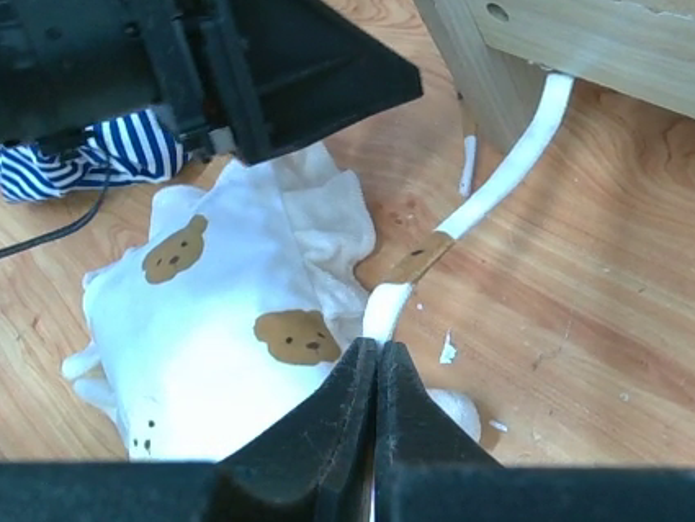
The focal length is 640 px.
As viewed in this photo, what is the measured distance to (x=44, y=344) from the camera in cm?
43.0

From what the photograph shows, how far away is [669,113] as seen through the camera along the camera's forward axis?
287 mm

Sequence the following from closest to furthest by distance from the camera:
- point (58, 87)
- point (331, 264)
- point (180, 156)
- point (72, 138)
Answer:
point (58, 87)
point (72, 138)
point (331, 264)
point (180, 156)

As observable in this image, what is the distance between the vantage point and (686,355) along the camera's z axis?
24.3 centimetres

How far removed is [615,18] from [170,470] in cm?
19.7

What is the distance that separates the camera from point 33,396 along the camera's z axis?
41.6cm

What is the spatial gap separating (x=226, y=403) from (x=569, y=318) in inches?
5.92

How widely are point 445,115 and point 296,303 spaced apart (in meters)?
0.14

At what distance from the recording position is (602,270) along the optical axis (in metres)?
0.27

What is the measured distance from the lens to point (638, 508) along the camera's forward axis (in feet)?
0.10

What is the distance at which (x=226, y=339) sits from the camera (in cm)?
27.4

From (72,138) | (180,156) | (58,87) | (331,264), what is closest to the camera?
(58,87)

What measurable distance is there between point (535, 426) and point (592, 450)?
0.083 ft

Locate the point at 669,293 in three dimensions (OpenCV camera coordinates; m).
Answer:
(0.136, 0.014, 0.256)

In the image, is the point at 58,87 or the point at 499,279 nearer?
the point at 58,87

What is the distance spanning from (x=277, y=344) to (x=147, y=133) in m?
0.20

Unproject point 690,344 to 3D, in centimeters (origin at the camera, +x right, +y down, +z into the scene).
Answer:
(13.9, 3.4, 24.4)

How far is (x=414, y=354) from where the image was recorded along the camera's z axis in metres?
0.30

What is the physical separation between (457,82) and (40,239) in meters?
0.34

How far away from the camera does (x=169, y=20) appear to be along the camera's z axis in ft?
0.68

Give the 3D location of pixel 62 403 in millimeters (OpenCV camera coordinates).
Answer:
(-172, 87, 401)

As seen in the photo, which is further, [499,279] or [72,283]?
[72,283]
